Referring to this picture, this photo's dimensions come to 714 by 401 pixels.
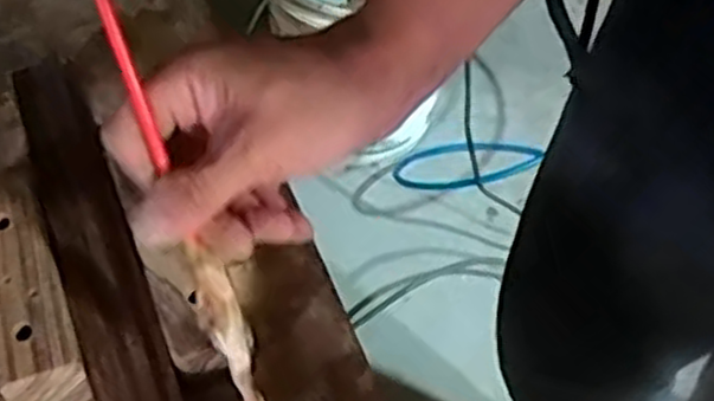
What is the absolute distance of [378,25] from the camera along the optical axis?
14.46 inches

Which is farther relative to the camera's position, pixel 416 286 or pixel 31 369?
pixel 416 286

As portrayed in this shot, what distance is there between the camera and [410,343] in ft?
4.07

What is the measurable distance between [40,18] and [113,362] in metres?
0.30

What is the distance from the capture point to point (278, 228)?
401mm

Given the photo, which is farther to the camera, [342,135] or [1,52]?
[1,52]

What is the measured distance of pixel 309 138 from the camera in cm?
36.7

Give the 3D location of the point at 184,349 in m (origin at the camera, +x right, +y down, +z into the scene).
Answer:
(-0.090, 0.078, 0.451)

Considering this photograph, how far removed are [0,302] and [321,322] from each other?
18.3 cm

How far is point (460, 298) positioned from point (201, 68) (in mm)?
956

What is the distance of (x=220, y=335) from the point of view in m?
0.41

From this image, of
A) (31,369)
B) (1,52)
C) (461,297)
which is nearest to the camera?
(31,369)

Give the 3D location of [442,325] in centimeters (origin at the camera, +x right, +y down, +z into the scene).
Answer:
(11.8, 17.7, 126.0)

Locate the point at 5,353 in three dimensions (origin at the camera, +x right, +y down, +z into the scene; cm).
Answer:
(-18.4, 8.0, 44.1)

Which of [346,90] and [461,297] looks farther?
[461,297]

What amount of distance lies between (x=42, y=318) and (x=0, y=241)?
0.188 feet

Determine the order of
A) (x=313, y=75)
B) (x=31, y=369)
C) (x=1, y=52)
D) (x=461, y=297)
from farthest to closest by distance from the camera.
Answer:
(x=461, y=297) → (x=1, y=52) → (x=31, y=369) → (x=313, y=75)

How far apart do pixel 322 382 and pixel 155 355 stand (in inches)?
3.83

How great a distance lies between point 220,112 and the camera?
1.230ft

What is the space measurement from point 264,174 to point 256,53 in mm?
51

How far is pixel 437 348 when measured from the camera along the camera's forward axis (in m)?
1.25

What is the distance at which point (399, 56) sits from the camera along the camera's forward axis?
0.37 meters

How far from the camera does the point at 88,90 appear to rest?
0.60m
